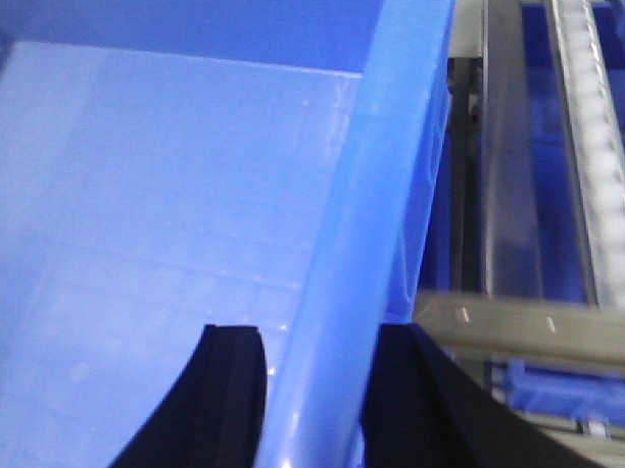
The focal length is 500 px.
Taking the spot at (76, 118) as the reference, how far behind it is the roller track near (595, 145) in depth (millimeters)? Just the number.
87
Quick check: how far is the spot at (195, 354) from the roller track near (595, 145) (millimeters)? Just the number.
428
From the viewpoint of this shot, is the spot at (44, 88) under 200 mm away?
No.
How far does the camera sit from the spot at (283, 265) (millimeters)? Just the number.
281
